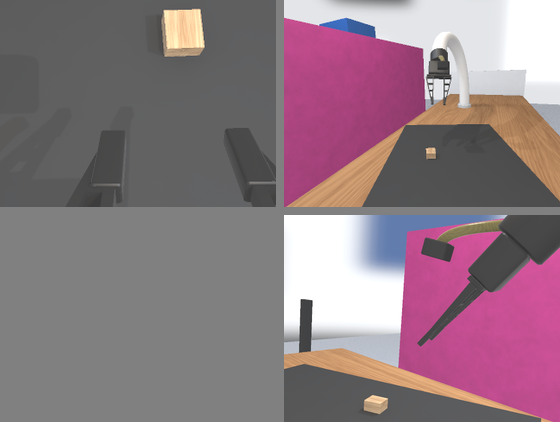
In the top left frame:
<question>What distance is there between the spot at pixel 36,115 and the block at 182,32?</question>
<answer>roughly 13.1cm</answer>
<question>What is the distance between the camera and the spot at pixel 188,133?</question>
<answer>roughly 26.6cm</answer>
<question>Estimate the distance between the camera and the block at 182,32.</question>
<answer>roughly 26.3cm</answer>
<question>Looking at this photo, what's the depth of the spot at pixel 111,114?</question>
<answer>roughly 26.6cm</answer>
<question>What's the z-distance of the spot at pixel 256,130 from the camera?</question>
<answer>roughly 26.9cm</answer>
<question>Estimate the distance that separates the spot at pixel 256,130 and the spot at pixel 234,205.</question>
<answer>roughly 6.0cm</answer>
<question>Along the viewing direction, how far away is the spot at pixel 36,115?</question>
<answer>roughly 26.3cm</answer>
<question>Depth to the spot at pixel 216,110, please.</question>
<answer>roughly 27.0cm</answer>
